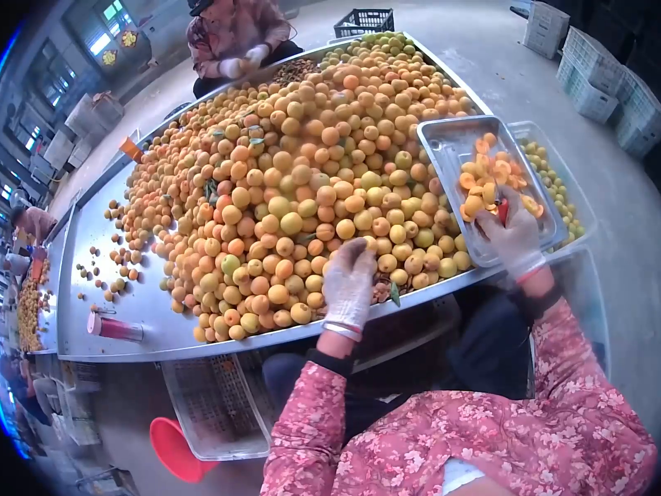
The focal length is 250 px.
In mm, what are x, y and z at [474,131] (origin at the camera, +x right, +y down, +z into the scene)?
(359, -293, 515)

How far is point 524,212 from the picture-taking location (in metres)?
0.264

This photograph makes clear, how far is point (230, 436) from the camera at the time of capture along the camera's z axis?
76.0 centimetres

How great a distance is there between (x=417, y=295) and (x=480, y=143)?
396mm

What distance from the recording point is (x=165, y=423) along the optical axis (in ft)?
2.107

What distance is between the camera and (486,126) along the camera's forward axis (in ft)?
1.653

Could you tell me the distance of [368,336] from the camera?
71.1 centimetres

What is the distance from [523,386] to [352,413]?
24.71 inches

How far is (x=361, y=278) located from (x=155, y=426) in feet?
3.395

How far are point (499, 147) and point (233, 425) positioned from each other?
1.365m

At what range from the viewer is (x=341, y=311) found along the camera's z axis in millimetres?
330

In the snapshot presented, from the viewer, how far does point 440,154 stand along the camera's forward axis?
20.14 inches

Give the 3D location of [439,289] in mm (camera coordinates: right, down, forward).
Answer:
(203, 79, 442)

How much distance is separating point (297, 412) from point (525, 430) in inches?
11.09

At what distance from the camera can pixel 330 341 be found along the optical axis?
325mm

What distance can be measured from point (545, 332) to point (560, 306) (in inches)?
1.76

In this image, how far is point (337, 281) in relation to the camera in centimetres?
35.0

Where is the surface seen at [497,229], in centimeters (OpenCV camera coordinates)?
(22.6, -2.4, 29.1)
